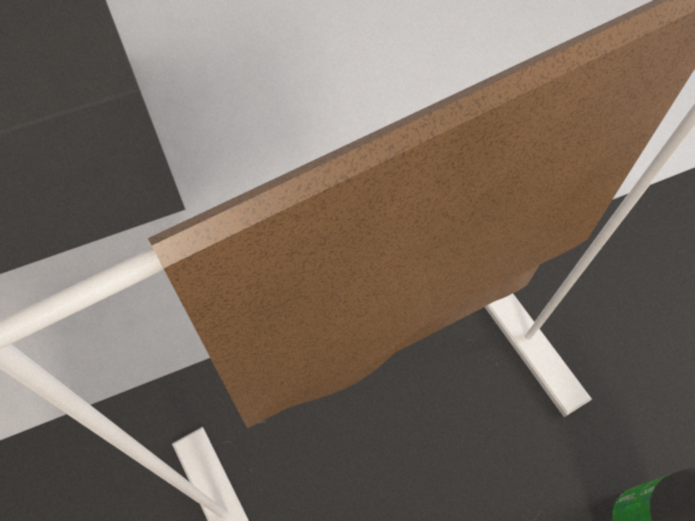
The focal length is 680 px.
(1) Tell me how far into the scene the surface at x=599, y=166 sits, measured from the camera. [mm] No need to be exact. Digits only.
Solution: 316
(2) How far does the surface at x=363, y=457 lie from the point of view of this shot (mm)? No need to be exact. Digits only.
Solution: 627
(3) Compared with the surface at x=644, y=496, is the surface at x=635, y=129 closer to the camera?
Solution: yes
(4) Which of the surface at x=626, y=377 or the surface at x=612, y=515 is the shorter distance from the camera?
Solution: surface at x=612, y=515
